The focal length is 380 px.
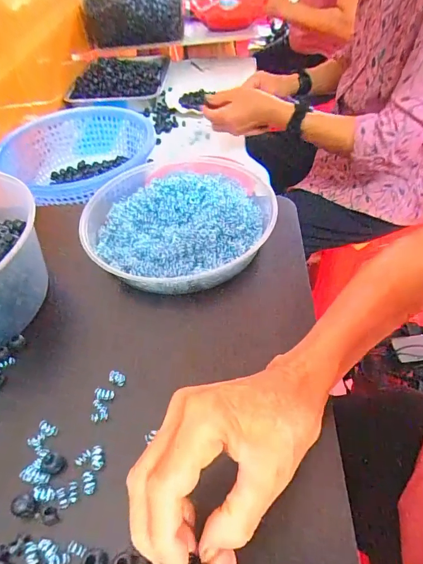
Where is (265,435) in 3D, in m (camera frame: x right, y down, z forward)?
(0.029, 0.083, 0.203)

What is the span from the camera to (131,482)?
0.667 feet

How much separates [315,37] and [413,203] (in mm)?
790

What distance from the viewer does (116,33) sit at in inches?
48.10

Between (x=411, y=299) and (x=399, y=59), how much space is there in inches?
20.02

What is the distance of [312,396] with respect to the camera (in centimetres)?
21.9

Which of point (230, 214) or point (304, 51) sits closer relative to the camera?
point (230, 214)

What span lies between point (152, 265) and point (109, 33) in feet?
3.82

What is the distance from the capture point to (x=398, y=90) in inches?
24.08

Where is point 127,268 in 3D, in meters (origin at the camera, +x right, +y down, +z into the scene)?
(-0.092, -0.015, 0.415)

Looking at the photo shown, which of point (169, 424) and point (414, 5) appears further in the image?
point (414, 5)

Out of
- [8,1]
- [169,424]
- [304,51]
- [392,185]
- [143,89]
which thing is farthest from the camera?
[8,1]

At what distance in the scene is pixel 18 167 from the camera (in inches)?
28.81

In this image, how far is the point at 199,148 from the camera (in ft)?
2.79

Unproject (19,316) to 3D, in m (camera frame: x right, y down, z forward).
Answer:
(-0.196, 0.035, 0.381)

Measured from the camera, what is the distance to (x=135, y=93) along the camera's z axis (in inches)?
38.13

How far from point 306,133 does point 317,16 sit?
2.432ft

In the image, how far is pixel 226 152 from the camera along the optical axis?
0.85 meters

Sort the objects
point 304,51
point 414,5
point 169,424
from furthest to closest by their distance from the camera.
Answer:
point 304,51 > point 414,5 > point 169,424

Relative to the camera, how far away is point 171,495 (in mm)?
185

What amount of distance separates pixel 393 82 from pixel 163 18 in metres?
0.78

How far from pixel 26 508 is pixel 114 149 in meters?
0.69

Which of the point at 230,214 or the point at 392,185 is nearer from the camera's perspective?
the point at 230,214
